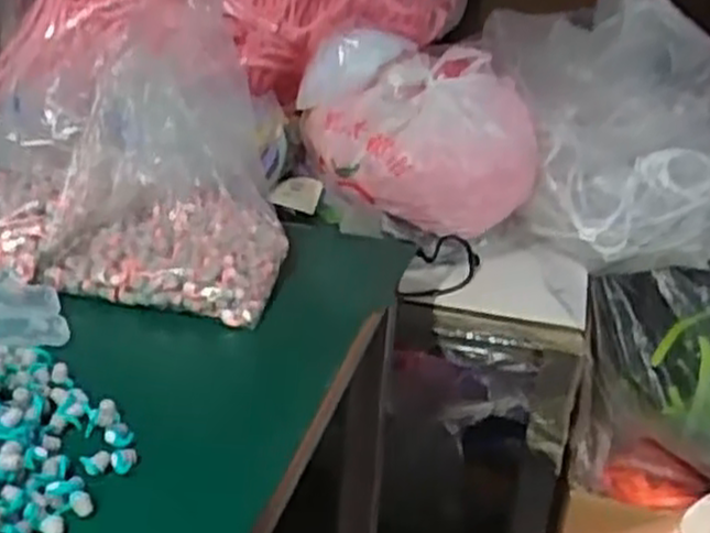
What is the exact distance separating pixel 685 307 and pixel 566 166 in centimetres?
21.4

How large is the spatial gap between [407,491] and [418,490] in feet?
0.078

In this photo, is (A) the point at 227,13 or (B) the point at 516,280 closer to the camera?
(A) the point at 227,13

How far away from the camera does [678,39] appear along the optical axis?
1003 mm

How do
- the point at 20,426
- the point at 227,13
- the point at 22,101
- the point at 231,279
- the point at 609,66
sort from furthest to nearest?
1. the point at 609,66
2. the point at 227,13
3. the point at 22,101
4. the point at 231,279
5. the point at 20,426

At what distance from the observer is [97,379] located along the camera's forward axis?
2.478 ft

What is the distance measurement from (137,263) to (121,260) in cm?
1.7

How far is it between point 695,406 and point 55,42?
2.478ft

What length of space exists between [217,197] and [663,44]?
24.18 inches

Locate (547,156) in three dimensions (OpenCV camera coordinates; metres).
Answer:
(0.227, -0.129, 1.012)

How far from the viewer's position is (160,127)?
2.488 feet

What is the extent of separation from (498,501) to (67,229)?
1311 millimetres

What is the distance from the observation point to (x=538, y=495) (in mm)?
954

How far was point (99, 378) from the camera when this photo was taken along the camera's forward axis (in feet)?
2.474

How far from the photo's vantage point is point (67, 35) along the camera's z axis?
0.839 metres

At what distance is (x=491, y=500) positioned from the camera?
70.24 inches

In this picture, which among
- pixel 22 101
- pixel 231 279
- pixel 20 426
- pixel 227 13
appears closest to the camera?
pixel 20 426

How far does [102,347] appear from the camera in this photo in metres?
0.728

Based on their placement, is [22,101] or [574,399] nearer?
[22,101]

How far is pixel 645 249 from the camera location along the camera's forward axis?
0.973 metres

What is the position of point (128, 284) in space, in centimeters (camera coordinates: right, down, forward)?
(-18.0, 1.4, 69.4)

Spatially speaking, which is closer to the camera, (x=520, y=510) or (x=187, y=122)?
(x=187, y=122)

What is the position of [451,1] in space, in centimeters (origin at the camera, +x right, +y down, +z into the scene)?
(12.7, -34.7, 112.9)
